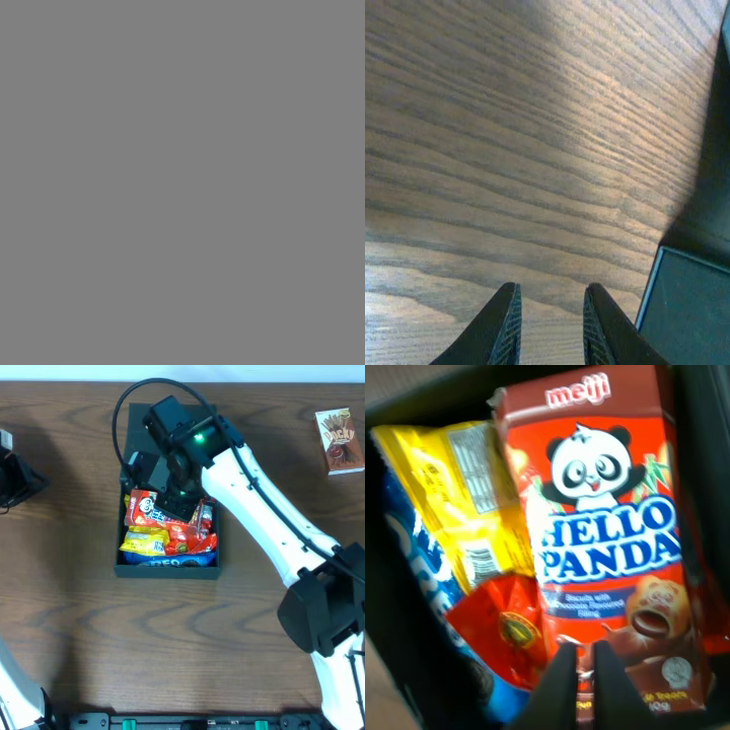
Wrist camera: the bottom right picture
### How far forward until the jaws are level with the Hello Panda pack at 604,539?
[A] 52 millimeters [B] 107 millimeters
A

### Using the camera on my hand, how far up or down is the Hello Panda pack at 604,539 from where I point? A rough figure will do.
18 millimeters up

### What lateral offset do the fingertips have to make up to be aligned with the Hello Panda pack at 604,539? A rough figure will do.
9 millimeters right

